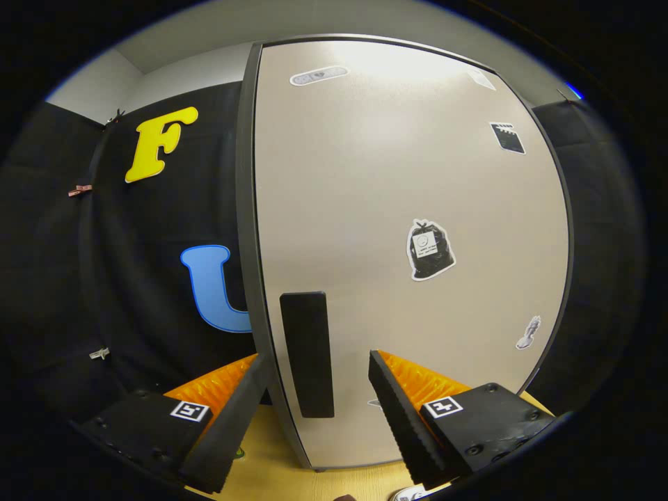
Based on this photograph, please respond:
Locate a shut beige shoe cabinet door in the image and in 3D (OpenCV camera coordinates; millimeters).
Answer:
(395, 209), at (52, -40, 183)

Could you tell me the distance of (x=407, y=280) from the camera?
189mm

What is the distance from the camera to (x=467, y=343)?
0.203m

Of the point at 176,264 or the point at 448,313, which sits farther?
the point at 176,264

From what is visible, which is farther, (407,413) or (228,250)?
(228,250)

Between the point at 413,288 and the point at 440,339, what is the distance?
7.7 centimetres

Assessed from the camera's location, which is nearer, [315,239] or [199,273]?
[315,239]

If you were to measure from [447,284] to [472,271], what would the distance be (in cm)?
3.3

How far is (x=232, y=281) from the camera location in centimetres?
56.7

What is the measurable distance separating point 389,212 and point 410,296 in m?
0.085

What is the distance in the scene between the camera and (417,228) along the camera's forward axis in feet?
0.612

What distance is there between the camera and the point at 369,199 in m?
0.181

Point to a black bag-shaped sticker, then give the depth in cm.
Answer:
(430, 249), 18.9 cm

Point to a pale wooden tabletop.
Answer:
[277,472]

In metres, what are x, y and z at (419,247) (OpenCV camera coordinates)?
(0.074, -0.004, 0.188)

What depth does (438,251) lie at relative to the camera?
190 mm

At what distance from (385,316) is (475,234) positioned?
0.414ft

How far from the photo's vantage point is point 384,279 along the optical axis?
0.186 meters

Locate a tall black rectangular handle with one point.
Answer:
(306,353)

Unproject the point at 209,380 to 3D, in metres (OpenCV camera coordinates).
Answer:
(-0.069, 0.084, 0.093)

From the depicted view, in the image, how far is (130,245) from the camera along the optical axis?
20.88 inches
